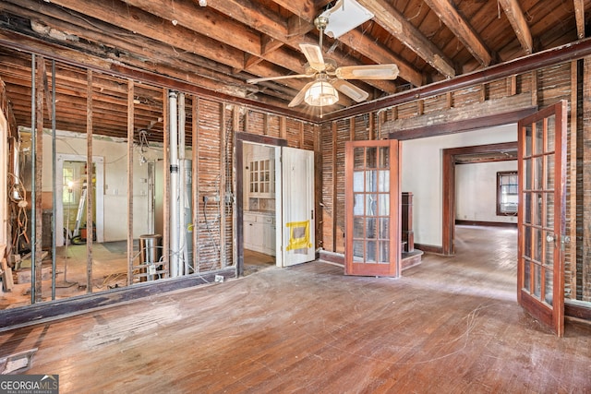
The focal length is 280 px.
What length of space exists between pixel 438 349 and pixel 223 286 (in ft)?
8.98

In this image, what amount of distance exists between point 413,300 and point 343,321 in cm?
110

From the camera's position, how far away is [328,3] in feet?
7.81

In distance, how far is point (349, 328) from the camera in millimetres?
2682

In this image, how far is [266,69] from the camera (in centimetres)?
372

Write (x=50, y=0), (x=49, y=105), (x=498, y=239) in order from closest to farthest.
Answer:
(x=50, y=0) → (x=49, y=105) → (x=498, y=239)

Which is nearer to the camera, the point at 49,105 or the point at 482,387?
the point at 482,387

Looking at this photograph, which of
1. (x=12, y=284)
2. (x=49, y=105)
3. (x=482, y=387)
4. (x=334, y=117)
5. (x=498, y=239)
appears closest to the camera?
(x=482, y=387)

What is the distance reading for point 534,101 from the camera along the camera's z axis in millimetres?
3186

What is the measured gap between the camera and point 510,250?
255 inches

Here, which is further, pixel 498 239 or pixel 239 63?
pixel 498 239

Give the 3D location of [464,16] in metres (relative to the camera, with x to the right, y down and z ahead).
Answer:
(1.71, -1.83, 2.78)

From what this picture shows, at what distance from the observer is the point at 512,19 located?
8.20 ft

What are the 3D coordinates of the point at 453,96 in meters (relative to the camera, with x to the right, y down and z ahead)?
(2.23, -1.42, 3.88)

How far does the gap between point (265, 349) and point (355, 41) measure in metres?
3.12

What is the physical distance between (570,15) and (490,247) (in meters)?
5.53

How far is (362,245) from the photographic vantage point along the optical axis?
4.45m

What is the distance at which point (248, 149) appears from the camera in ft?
21.9

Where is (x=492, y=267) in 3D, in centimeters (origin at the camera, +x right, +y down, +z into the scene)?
(356, 127, 497)

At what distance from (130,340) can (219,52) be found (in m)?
3.17

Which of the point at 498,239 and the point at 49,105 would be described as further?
the point at 498,239

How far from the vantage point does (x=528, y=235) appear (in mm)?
3092

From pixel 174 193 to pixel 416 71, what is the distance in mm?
3847
